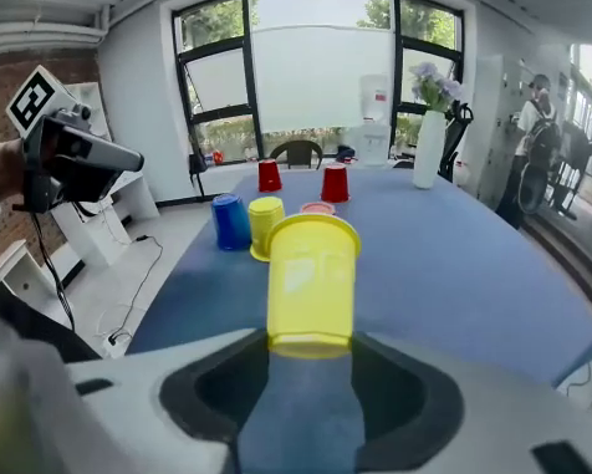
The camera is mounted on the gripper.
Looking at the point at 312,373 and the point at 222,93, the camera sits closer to the point at 312,373.
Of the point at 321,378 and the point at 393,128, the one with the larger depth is the point at 393,128.
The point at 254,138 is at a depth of 2292 millimeters.
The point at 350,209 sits 385 millimeters from the camera.
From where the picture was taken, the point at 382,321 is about 178 millimeters away.
